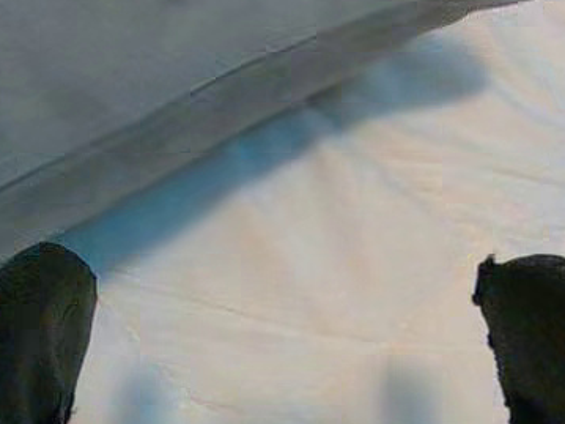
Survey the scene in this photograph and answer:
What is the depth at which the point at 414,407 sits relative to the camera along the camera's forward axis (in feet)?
0.646

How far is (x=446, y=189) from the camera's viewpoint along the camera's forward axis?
0.233m

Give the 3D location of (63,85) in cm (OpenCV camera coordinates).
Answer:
(-5.4, -3.1, 15.3)

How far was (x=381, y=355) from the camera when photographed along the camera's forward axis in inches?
7.97

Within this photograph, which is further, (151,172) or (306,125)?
(306,125)

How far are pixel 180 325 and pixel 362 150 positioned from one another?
0.304 ft

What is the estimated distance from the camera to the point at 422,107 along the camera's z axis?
0.249 meters

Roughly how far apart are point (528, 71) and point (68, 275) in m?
0.226

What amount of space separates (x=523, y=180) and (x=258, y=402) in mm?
128

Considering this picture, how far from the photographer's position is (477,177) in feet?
0.780

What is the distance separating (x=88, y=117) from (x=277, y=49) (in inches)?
2.20

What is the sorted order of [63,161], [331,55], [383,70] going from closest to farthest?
[63,161], [331,55], [383,70]

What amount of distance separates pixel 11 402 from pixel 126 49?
11.2 centimetres

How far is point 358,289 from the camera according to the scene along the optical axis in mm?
211

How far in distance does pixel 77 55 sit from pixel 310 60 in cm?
6.8

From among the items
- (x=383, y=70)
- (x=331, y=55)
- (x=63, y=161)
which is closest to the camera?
(x=63, y=161)

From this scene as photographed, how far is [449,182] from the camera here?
9.26 inches

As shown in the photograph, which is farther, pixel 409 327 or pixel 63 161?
pixel 409 327

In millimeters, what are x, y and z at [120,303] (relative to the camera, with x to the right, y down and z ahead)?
(-51, 29, 197)

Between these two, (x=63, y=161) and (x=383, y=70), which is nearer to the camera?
(x=63, y=161)

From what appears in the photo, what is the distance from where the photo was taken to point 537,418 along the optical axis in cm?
8.7

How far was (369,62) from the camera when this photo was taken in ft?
0.700

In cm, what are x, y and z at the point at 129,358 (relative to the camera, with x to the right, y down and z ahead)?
(-4.6, 4.4, 19.0)
